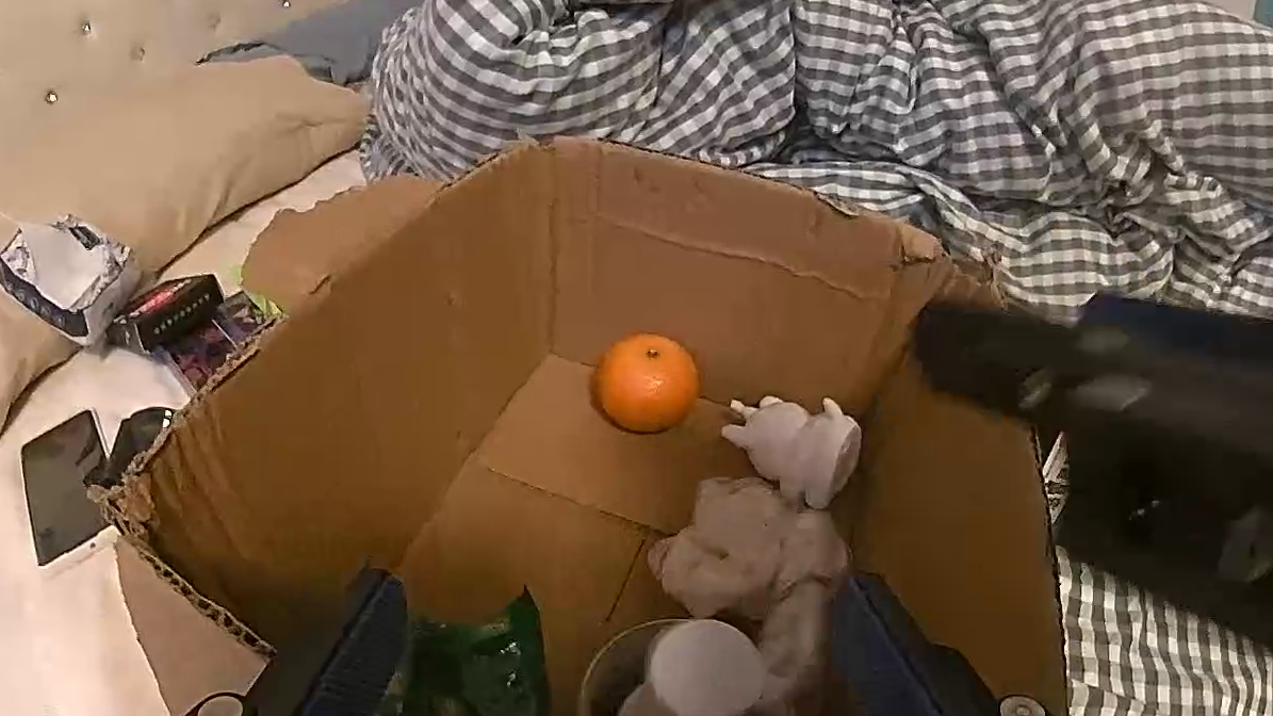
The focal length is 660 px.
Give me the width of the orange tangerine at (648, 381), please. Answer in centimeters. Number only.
5.9
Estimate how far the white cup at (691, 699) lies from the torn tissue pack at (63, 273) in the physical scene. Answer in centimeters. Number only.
50.0
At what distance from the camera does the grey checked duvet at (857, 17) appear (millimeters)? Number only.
420
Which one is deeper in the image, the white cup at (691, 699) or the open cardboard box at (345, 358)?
open cardboard box
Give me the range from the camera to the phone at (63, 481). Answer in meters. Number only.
0.323
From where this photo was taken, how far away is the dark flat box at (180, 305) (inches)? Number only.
15.7
